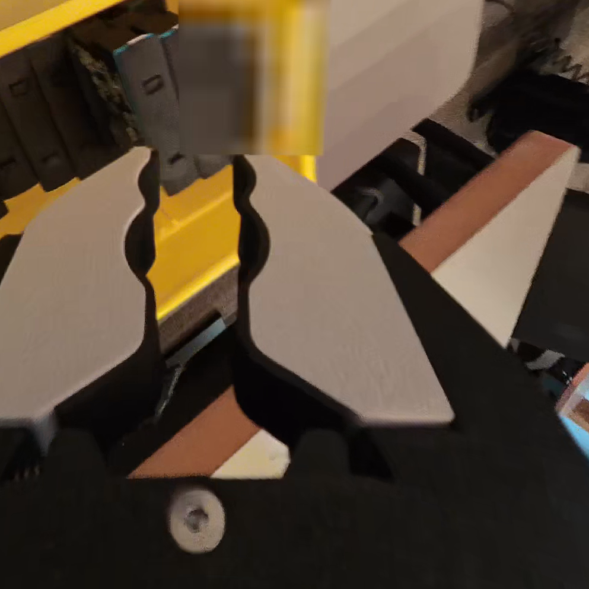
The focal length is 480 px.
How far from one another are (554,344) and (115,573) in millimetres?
1212

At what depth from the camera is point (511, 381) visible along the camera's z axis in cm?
7.9

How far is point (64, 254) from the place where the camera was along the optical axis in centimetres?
8.3

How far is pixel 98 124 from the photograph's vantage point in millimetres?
160

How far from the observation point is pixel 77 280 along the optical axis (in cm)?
7.9

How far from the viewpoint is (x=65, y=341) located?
0.233 ft

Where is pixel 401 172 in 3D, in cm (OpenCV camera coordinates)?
(16.9, -20.5, 79.7)

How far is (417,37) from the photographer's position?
1.104ft

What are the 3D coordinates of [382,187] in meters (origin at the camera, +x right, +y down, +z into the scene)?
(0.130, -0.170, 0.751)

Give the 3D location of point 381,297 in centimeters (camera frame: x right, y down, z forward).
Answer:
(1.4, -0.1, 8.7)

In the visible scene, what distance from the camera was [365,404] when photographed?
0.238ft

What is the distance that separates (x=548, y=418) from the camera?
0.08 metres

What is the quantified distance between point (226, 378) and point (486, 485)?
0.920ft

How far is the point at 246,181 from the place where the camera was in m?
0.11
